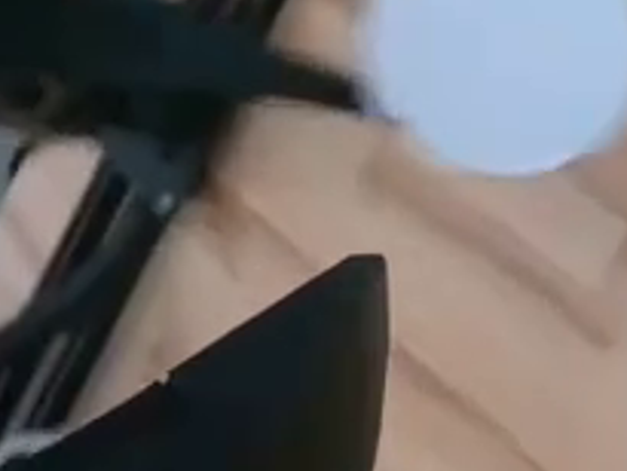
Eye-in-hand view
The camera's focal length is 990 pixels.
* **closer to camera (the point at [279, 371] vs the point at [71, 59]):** the point at [279, 371]
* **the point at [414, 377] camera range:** 23 in
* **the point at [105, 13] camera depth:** 7 in
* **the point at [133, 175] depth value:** 29 in
